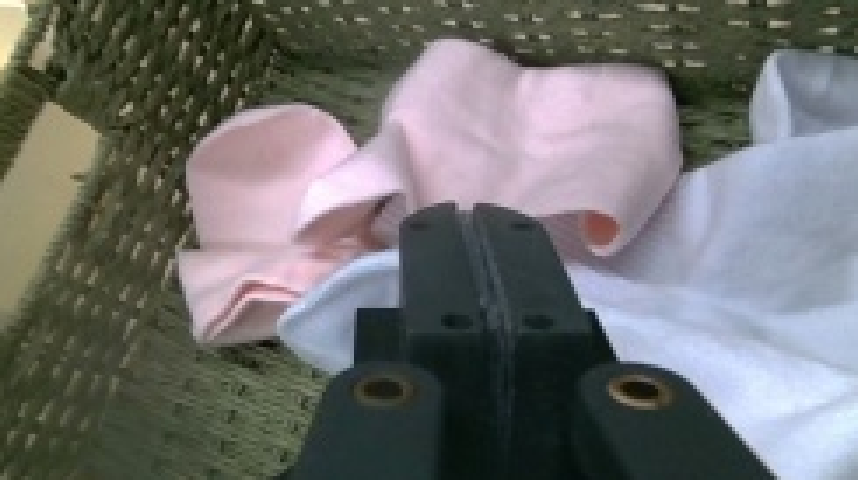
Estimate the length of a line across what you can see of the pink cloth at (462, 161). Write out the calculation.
True size: about 19.1 cm
Endpoints: (196, 228), (672, 110)
Size in the image = sqrt((672 - 196)^2 + (228 - 110)^2) = 490 px
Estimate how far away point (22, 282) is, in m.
0.307
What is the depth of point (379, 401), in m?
0.070
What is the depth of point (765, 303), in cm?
21.4
